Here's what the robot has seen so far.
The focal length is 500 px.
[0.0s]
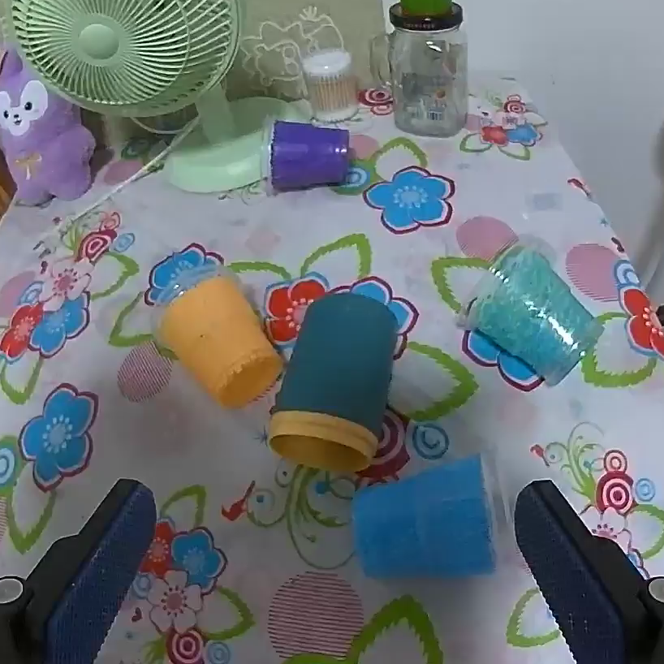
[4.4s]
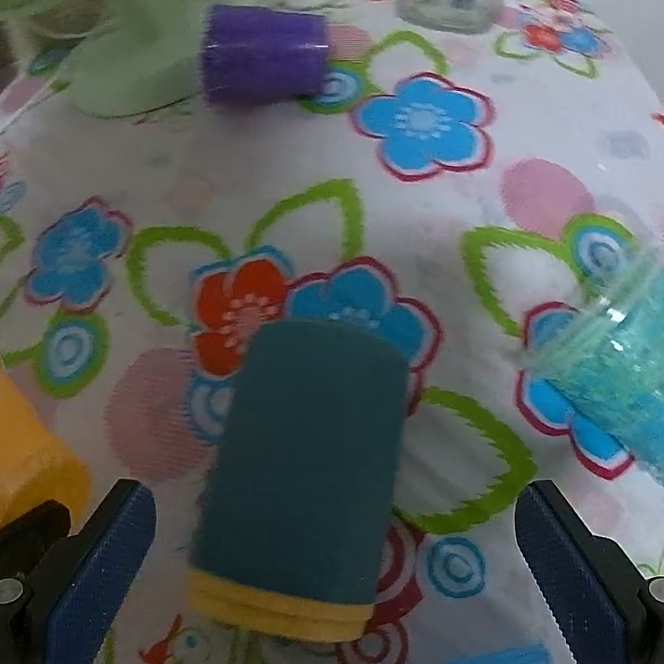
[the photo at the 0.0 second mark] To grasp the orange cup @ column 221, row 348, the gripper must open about 6.1 centimeters.
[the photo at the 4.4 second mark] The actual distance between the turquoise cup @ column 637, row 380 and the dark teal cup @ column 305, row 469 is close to 11.6 centimeters.
